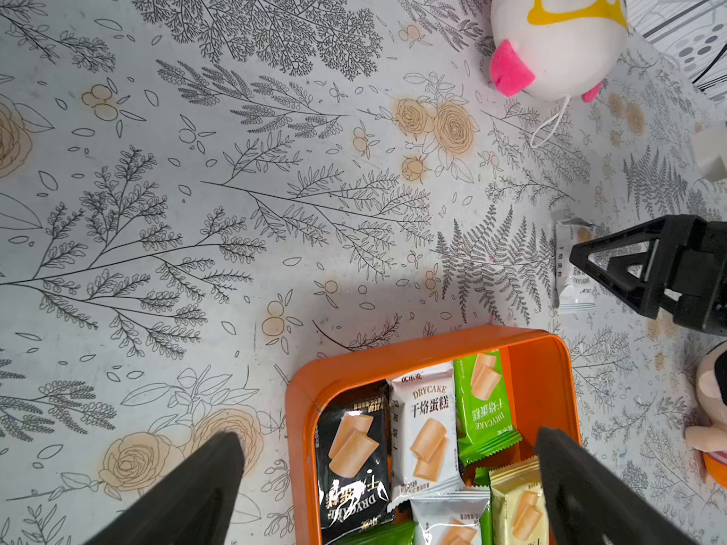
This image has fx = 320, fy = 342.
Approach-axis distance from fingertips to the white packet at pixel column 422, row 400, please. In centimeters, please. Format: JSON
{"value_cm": 7.7}

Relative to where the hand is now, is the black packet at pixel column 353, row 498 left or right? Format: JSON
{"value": "left"}

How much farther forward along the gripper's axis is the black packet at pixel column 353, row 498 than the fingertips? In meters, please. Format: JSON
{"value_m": 0.038}

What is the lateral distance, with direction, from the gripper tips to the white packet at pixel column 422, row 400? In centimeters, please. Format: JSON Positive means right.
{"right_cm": 2.4}

